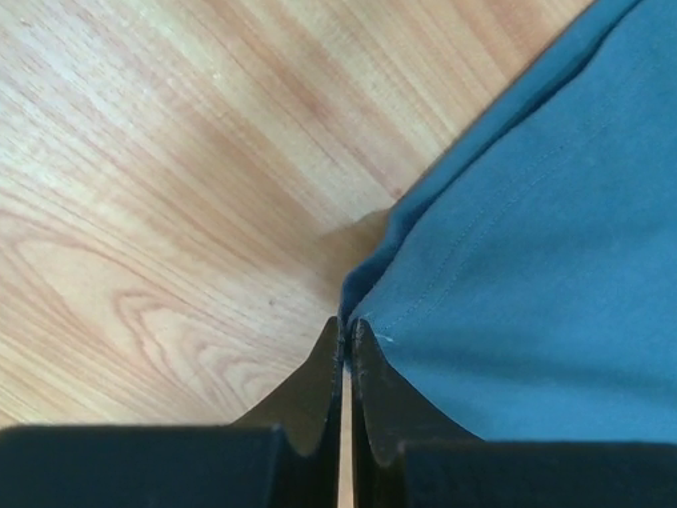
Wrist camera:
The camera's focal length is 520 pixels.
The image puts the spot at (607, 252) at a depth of 18.3 cm.
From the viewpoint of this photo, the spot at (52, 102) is 13.6 cm away.
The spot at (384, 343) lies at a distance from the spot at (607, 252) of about 8.7 cm.
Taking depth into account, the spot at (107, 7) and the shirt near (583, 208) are 15.4 cm apart.
